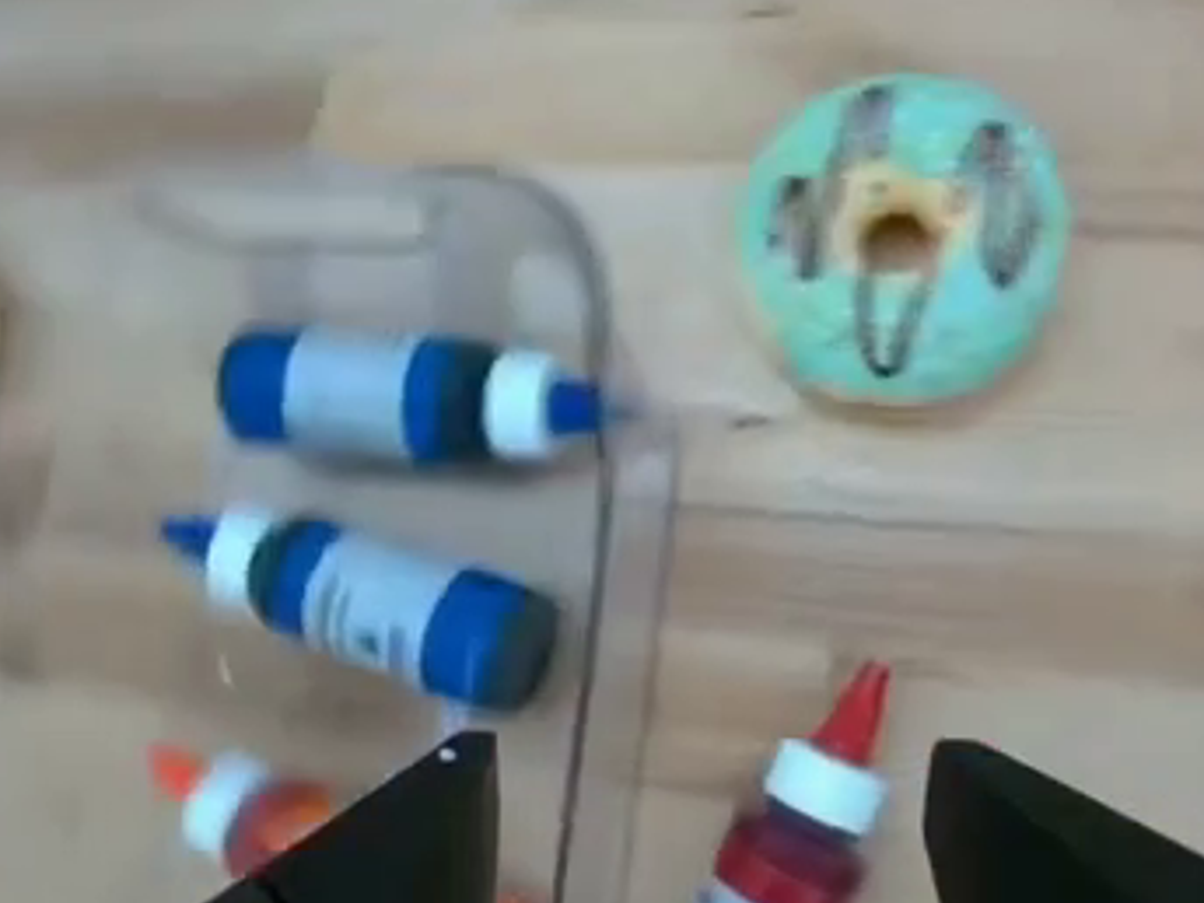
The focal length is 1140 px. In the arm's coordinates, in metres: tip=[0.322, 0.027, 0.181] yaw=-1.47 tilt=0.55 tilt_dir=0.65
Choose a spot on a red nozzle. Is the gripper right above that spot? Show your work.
Red nozzle: at (845, 736)
Where the gripper would land: (882, 736)
Offset right in the image ≈ -0.009 m
Offset up in the image ≈ 0.000 m
Image right, in the arm's axes = (cos(yaw), sin(yaw)) = (cos(-1.47), sin(-1.47)) = (0.101, -0.995)
Image up, in the arm's axes = (-sin(yaw), cos(yaw)) = (0.995, 0.101)
Move = offset right · image right + offset up · image up = -0.009 · (0.101, -0.995) + 0.000 · (0.995, 0.101) = (-0.001, 0.009) m
New position = tip + move = (0.322, 0.027) + (-0.001, 0.009) = (0.321, 0.036) m
Length of the move = √((-0.001)² + 0.009²) = 0.009 m
Lined up (within 0.02 m)? 0.009 < 0.02, so yes
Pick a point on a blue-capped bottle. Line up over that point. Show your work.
Blue-capped bottle: at (348, 393)
Where the gripper would land: (882, 736)
Offset right in the image ≈ -0.138 m
Offset up in the image ≈ 0.091 m
Image right, in the arm's axes = (cos(yaw), sin(yaw)) = (cos(-1.47), sin(-1.47)) = (0.101, -0.995)
Image up, in the arm's axes = (-sin(yaw), cos(yaw)) = (0.995, 0.101)
Move = offset right · image right + offset up · image up = -0.138 · (0.101, -0.995) + 0.091 · (0.995, 0.101) = (0.077, 0.147) m
New position = tip + move = (0.322, 0.027) + (0.077, 0.147) = (0.399, 0.174) m
Length of the move = √(0.077² + 0.147²) = 0.166 m
Lined up to begin with (within 0.02 m)? 0.166 ≥ 0.02, so no
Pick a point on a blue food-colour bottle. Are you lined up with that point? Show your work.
Blue food-colour bottle: at (435, 621)
Where the gripper would land: (882, 736)
Offset right in the image ≈ -0.111 m
Offset up in the image ≈ 0.029 m
Image right, in the arm's axes = (cos(yaw), sin(yaw)) = (cos(-1.47), sin(-1.47)) = (0.101, -0.995)
Image up, in the arm's axes = (-sin(yaw), cos(yaw)) = (0.995, 0.101)
Move = offset right · image right + offset up · image up = -0.111 · (0.101, -0.995) + 0.029 · (0.995, 0.101) = (0.018, 0.113) m
New position = tip + move = (0.322, 0.027) + (0.018, 0.113) = (0.340, 0.140) m
Length of the move = √(0.018² + 0.113²) = 0.114 m
Lined up (within 0.02 m)? 0.114 ≥ 0.02, so no
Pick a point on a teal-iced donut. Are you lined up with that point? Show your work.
Teal-iced donut: at (908, 218)
Where the gripper would land: (882, 736)
Offset right in the image ≈ 0.010 m
Offset up in the image ≈ 0.129 m
Image right, in the arm's axes = (cos(yaw), sin(yaw)) = (cos(-1.47), sin(-1.47)) = (0.101, -0.995)
Image up, in the arm's axes = (-sin(yaw), cos(yaw)) = (0.995, 0.101)
Move = offset right · image right + offset up · image up = 0.010 · (0.101, -0.995) + 0.129 · (0.995, 0.101) = (0.129, 0.003) m
New position = tip + move = (0.322, 0.027) + (0.129, 0.003) = (0.451, 0.030) m
Length of the move = √(0.129² + 0.003²) = 0.129 m
Lined up (within 0.02 m)? 0.129 ≥ 0.02, so no
